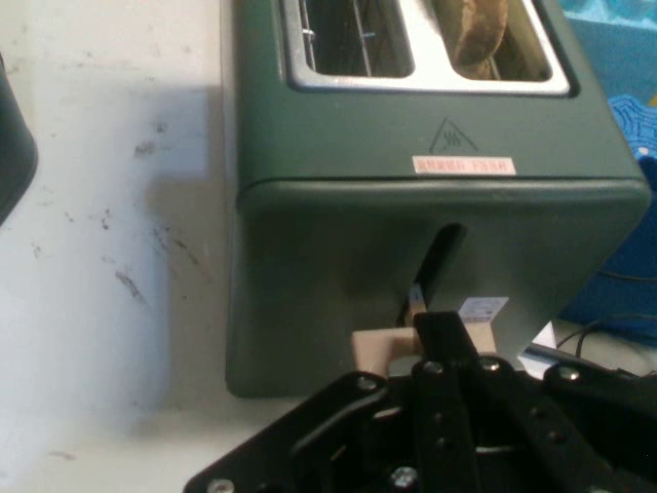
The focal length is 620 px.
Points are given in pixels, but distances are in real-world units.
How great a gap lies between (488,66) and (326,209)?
9.3cm

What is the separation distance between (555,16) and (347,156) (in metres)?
0.11

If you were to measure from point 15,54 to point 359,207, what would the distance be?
0.32 meters

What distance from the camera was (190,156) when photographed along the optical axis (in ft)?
1.23

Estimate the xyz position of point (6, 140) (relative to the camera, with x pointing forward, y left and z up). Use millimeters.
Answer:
(316, 163, 53)

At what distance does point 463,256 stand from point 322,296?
0.05 metres

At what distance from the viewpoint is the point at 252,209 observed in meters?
0.17

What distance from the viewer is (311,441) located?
0.385 feet

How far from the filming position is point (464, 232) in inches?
7.52

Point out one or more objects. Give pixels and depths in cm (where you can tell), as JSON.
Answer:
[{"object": "toaster", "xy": [412, 226], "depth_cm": 18.4}, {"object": "lever", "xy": [375, 348]}, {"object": "bread", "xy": [476, 31], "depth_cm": 20.7}]

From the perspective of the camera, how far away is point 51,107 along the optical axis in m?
0.38

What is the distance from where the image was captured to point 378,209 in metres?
0.18

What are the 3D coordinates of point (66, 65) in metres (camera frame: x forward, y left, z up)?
(0.400, 0.168, 0.115)

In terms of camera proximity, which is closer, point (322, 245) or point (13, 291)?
point (322, 245)

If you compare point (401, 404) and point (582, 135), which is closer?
point (401, 404)

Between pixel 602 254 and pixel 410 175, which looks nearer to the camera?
pixel 410 175

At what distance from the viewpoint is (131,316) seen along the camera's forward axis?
1.019 feet

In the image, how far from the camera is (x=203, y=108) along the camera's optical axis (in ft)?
1.31
